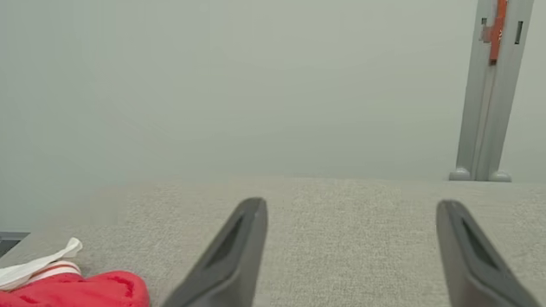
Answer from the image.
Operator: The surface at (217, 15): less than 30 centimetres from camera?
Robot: No
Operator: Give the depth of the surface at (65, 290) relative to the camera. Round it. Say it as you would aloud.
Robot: Twenty-eight centimetres
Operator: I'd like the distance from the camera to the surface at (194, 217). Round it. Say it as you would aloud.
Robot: Forty-one centimetres
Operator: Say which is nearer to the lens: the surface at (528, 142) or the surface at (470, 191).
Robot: The surface at (470, 191)
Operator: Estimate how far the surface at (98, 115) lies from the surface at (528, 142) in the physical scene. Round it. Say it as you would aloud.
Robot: Seventy-eight centimetres
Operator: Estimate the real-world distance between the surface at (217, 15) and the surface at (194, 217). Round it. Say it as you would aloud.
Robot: Forty-two centimetres
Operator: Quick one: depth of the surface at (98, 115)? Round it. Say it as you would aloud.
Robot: Eighty-four centimetres
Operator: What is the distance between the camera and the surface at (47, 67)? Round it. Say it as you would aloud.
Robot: Eighty-two centimetres
